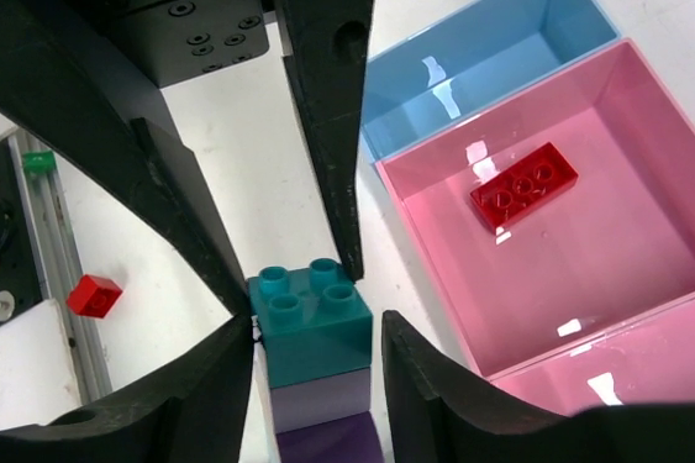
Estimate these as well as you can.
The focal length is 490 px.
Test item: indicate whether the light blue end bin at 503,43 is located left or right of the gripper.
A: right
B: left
A
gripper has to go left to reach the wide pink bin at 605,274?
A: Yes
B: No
B
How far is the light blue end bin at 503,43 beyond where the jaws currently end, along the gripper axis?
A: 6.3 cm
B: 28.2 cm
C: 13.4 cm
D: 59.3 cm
B
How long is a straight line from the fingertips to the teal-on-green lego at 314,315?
1.3 cm
